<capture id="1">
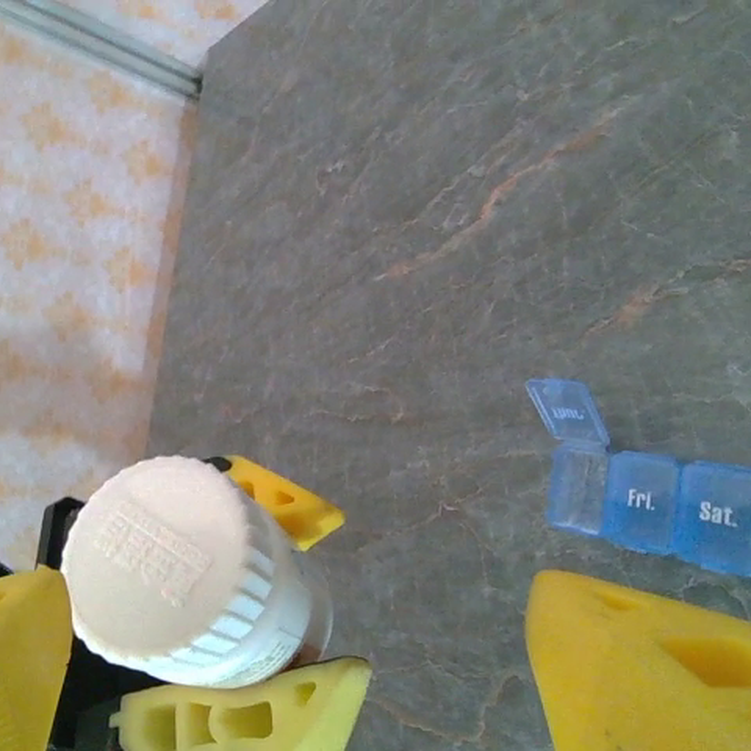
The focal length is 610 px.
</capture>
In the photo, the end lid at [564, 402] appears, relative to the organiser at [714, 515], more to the left.
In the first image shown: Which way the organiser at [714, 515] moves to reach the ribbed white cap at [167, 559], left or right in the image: left.
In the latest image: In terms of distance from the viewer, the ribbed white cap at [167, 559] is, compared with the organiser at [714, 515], closer.
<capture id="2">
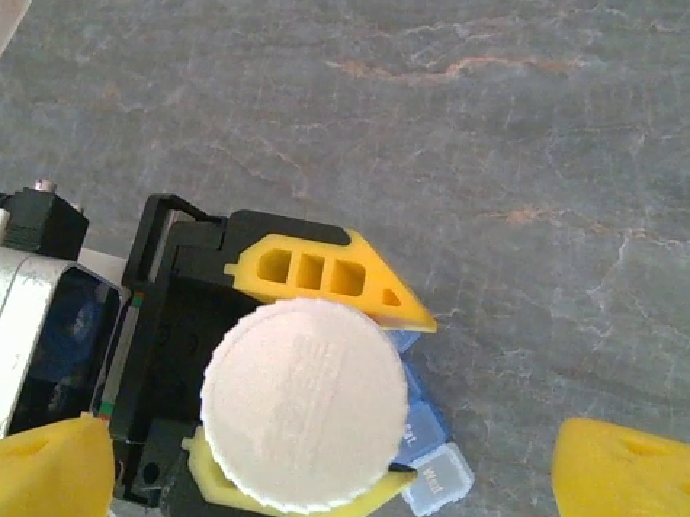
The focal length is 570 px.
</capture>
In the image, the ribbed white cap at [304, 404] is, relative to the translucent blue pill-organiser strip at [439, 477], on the left.
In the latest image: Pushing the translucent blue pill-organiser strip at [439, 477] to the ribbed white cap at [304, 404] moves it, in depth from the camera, closer
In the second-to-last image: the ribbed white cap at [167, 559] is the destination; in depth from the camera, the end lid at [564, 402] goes closer
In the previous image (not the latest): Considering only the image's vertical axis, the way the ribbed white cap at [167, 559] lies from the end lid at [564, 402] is down.
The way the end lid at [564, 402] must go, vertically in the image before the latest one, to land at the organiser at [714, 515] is down.
